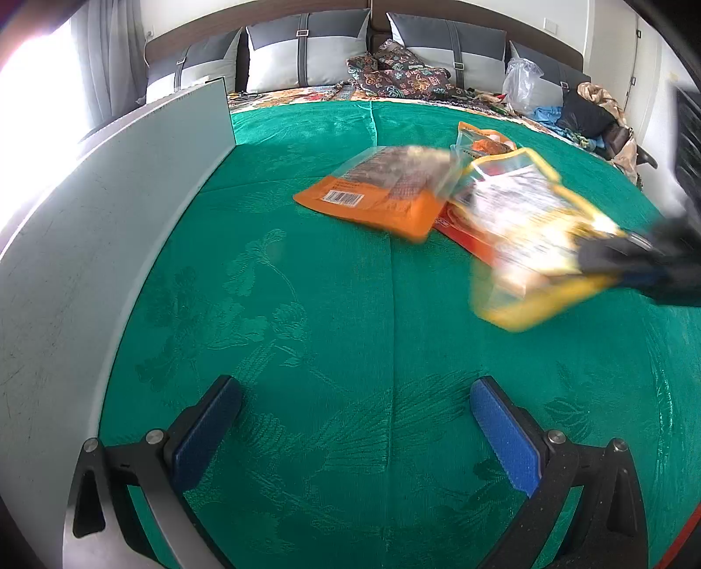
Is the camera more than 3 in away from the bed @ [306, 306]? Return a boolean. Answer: True
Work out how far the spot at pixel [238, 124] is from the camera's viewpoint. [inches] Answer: 13.2 in.
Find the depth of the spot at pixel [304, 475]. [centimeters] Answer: 8.7 cm.
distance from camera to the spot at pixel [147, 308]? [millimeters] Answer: 132 mm.
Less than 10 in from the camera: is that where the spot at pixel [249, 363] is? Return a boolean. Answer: True
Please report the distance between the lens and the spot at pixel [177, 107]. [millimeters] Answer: 144 mm.
